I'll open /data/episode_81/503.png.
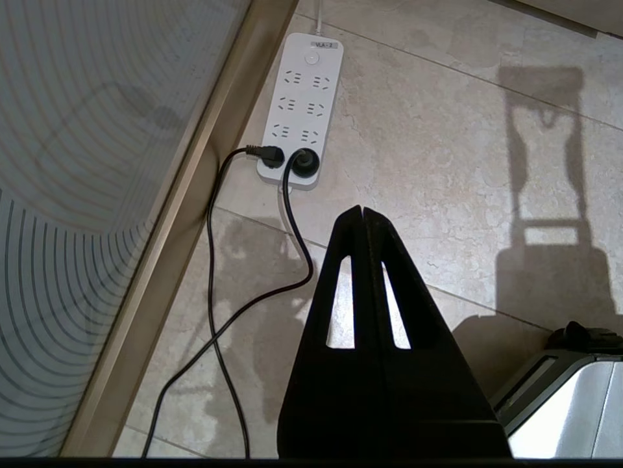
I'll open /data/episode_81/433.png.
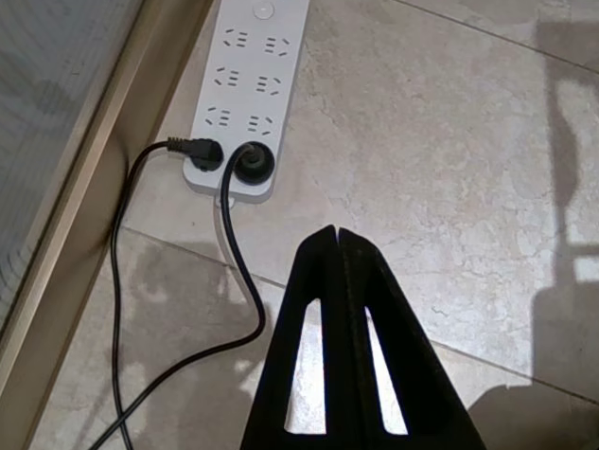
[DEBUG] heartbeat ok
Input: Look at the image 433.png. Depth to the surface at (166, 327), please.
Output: 23.4 in
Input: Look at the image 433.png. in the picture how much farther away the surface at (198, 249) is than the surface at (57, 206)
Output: 4.7 in
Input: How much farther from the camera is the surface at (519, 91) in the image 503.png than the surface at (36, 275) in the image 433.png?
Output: 6.4 in
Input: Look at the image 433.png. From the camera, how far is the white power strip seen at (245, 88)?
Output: 24.2 in
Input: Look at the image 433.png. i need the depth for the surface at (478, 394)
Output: 23.5 in
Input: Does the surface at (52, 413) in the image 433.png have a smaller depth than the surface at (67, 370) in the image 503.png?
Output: No
